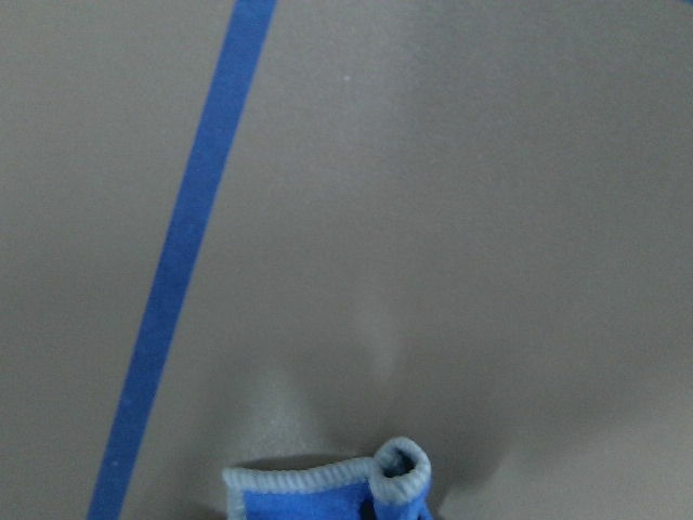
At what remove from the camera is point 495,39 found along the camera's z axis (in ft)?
0.41

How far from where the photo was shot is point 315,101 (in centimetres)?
13.1

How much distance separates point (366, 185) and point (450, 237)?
0.089 ft

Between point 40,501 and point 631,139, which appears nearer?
point 631,139

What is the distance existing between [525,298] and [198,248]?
0.304 feet

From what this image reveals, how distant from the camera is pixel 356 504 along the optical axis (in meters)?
0.14

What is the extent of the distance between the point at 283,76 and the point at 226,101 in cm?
1.6

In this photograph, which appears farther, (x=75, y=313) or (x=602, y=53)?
(x=75, y=313)

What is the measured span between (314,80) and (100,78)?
0.189 ft

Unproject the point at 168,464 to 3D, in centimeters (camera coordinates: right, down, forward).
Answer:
(-5.6, 6.4, 15.6)

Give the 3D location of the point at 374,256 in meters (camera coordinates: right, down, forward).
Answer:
(0.007, -0.001, 0.139)

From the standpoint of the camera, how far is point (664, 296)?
0.14 metres

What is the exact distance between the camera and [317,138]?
0.13 meters

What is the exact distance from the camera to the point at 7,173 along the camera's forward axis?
140 mm

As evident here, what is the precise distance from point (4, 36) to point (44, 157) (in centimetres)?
3.3

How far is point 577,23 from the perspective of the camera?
12.4cm

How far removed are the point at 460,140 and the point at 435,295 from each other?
0.04 m

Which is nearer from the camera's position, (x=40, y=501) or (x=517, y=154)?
(x=517, y=154)

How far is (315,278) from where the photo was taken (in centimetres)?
14.1

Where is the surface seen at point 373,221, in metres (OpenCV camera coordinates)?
(0.007, -0.010, 0.137)

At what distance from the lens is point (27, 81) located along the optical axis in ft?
0.44
